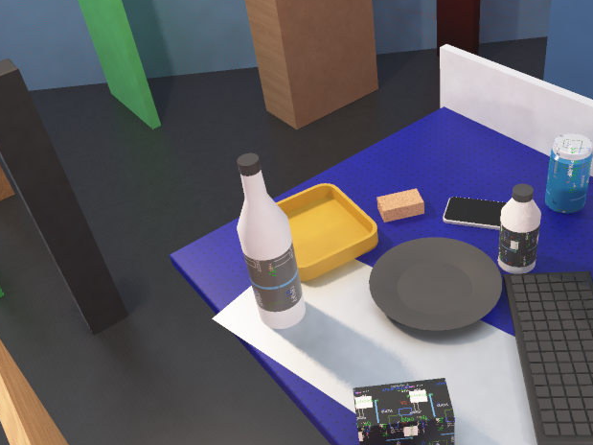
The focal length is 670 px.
range to the point at x=323, y=208	50.1 in
range to the jar @ x=569, y=173	43.6 in
depth reading for the keyboard @ x=558, y=354	36.5 in
distance the keyboard @ x=558, y=354 to the point at x=298, y=178	78.8 in
